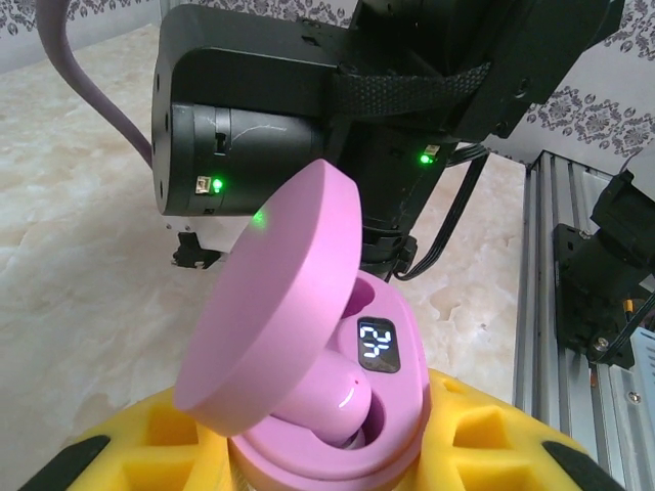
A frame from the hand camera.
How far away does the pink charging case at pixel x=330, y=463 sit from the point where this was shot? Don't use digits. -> Six centimetres
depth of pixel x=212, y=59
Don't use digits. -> Eleven centimetres
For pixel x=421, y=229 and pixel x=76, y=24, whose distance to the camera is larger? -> Pixel x=76, y=24
